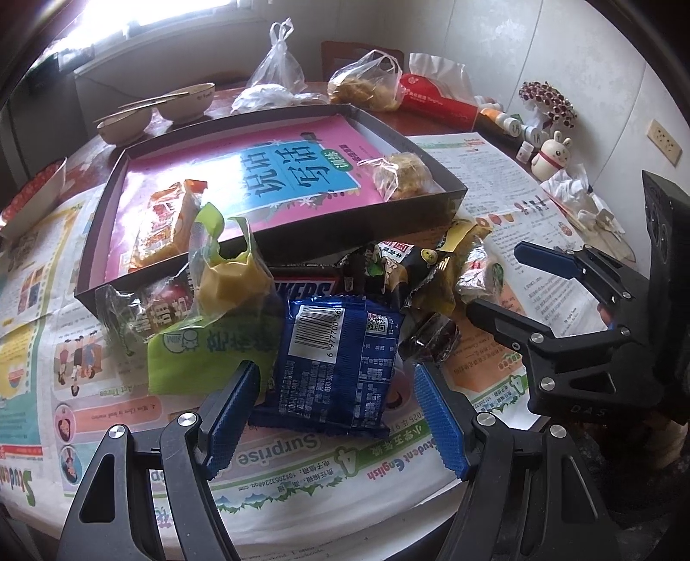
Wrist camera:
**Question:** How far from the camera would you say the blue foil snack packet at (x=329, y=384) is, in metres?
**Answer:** 0.112

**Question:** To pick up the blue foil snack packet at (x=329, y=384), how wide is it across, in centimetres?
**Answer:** 5.2

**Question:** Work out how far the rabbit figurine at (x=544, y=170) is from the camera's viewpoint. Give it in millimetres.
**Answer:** 351

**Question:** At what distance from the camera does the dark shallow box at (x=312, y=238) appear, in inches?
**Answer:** 6.4

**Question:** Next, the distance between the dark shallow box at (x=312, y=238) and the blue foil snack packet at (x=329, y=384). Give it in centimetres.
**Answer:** 9.1

